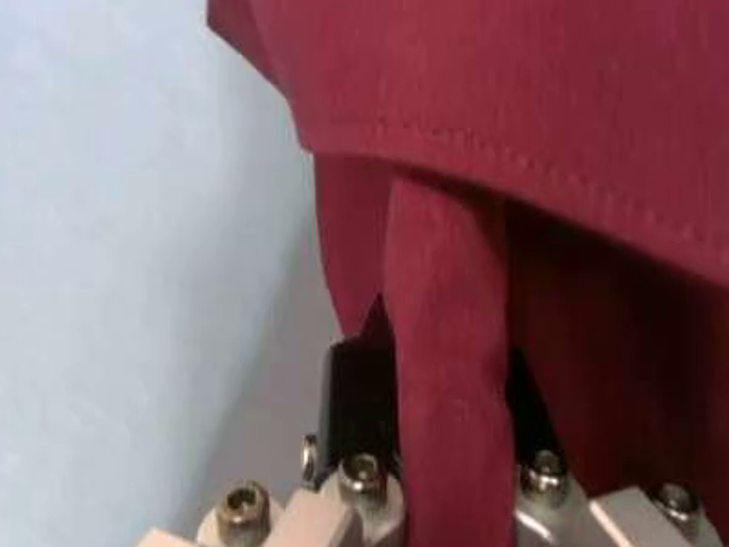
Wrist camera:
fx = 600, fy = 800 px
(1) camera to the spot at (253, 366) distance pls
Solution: I'd estimate 59.4 cm.
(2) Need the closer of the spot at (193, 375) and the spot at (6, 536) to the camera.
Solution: Closer: the spot at (6, 536)
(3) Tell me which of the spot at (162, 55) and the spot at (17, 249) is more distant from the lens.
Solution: Farther: the spot at (162, 55)
